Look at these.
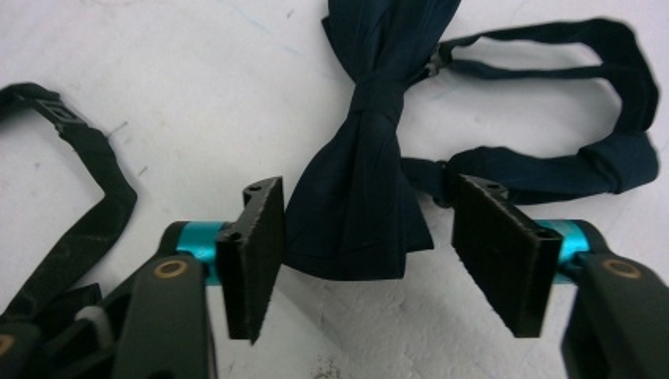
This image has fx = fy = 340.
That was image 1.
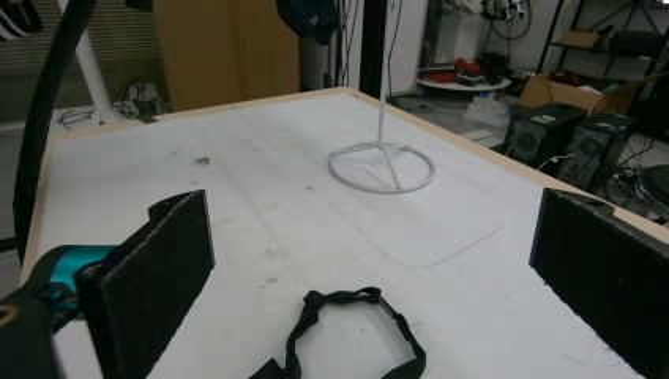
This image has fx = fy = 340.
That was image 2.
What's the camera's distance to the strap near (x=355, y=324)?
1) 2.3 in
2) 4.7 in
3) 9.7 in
3
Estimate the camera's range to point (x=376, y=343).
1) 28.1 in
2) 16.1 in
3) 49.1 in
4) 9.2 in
4
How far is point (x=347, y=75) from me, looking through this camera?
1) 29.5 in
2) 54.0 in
2
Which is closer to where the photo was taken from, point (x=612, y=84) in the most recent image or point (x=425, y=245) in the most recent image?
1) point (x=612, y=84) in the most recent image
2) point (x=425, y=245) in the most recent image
2
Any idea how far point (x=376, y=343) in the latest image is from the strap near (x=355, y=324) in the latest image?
0.8 in
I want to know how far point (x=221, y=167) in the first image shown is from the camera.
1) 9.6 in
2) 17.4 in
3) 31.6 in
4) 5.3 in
4
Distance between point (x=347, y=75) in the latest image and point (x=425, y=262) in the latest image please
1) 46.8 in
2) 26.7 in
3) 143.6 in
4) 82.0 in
1
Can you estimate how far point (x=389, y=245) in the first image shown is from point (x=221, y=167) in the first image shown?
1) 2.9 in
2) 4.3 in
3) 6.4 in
1
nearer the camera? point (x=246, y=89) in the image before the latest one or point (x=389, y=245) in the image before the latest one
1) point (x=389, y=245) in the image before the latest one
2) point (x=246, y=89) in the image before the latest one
1
